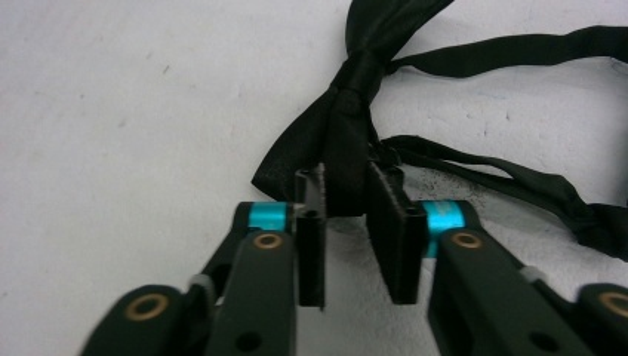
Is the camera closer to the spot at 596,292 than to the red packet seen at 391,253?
This photo doesn't show any red packet.
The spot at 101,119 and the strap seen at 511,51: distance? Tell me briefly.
The 3D distance between the spot at 101,119 and the strap seen at 511,51 comes to 17.8 centimetres.
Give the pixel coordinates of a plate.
I can't spot any plate.
